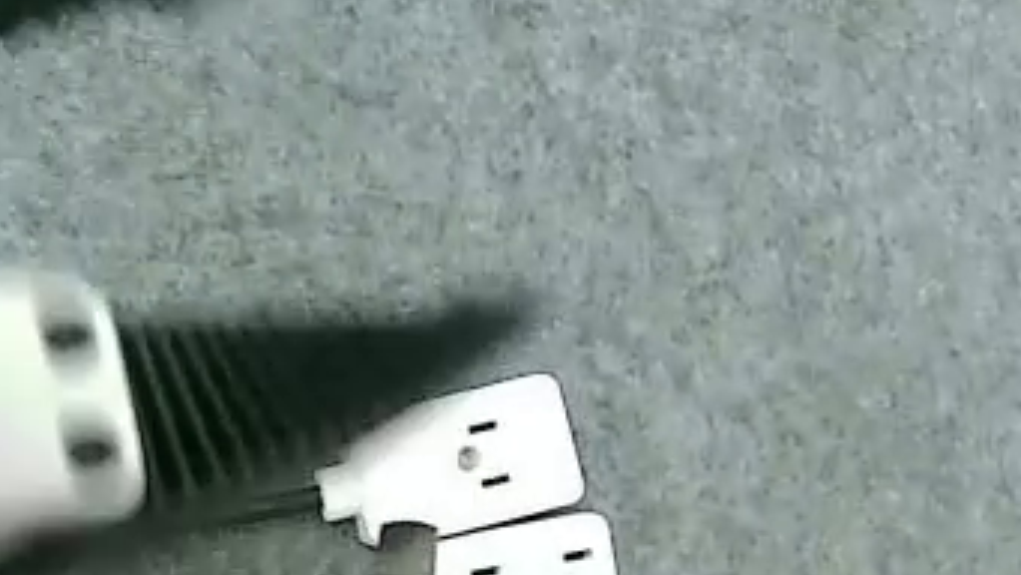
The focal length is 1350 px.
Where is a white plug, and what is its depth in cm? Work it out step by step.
Location: (474, 459)
Endpoints: (326, 497), (573, 435)
Span in the image = sqrt((573 - 326)^2 + (497 - 435)^2) = 255 px
Actual span ≈ 5.6 cm
Distance from the camera = focal length * actual span / span in the image = 1350 * 5.6 / 255 = 29.6 cm
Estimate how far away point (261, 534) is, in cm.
29.4
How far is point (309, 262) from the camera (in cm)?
30.4
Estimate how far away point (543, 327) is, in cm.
32.3
